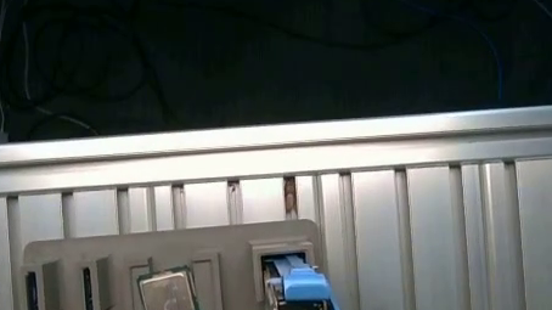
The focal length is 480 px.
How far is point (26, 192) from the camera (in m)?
0.342
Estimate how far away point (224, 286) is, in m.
0.333
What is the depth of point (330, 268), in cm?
34.2
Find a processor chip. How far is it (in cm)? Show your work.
Location: (168, 293)
Endpoints: (143, 303), (193, 292)
Size in pixels = sqrt((193 - 143)^2 + (303 - 292)^2) = 51 px
Real size ≈ 3.4 cm
Distance from the camera = focal length * real size / size in pixels = 480 * 3.4 / 51 = 32.0 cm
